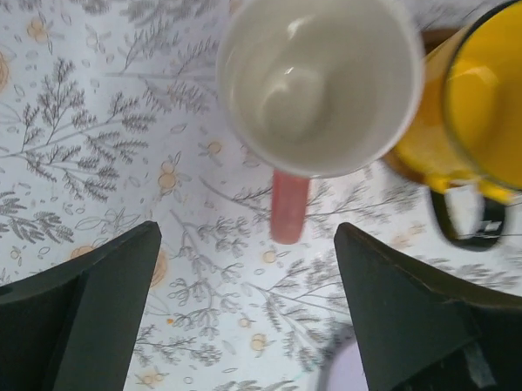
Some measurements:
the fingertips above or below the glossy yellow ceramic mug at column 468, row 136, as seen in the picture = below
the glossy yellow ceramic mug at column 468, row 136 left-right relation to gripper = right
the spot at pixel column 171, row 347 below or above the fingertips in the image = below
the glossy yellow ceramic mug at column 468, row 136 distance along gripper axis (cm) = 8.8
